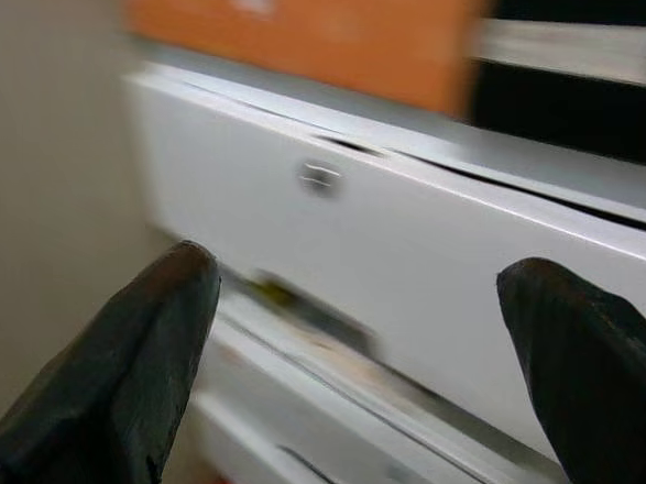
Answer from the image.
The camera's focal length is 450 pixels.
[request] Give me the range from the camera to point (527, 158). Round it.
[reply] Approximately 22 centimeters
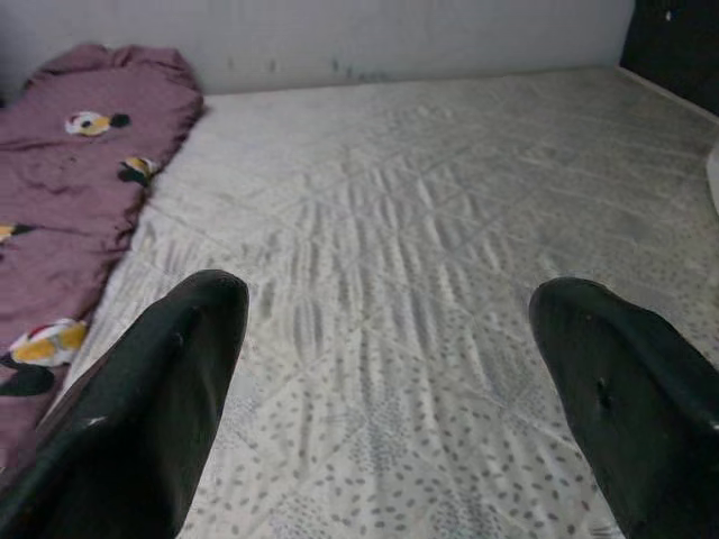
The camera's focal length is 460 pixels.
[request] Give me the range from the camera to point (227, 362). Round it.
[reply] Approximately 9 centimeters
